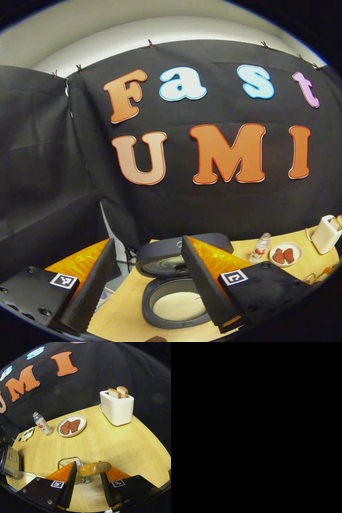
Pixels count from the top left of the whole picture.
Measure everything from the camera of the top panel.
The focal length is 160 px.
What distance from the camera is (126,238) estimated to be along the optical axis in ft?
3.419

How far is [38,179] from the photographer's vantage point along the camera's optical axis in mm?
509

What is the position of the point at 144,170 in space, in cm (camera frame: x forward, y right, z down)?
(81.4, -14.3, -0.4)

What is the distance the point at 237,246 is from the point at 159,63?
120.9 centimetres

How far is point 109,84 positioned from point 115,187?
76.8 cm

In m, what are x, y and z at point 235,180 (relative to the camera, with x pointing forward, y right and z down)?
(0.697, 0.318, 0.052)

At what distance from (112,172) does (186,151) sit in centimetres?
51.5

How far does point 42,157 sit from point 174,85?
2.599 ft

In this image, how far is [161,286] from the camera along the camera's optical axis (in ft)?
1.111

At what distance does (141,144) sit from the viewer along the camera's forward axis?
77.7 cm

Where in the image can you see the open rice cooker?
(173, 304)

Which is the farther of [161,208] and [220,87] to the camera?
[161,208]

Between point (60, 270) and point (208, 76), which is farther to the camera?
point (208, 76)

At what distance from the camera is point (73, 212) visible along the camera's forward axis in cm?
68.8

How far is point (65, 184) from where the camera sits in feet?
2.253

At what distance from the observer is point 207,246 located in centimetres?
12.3

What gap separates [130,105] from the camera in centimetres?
74.2

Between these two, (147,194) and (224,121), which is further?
(147,194)
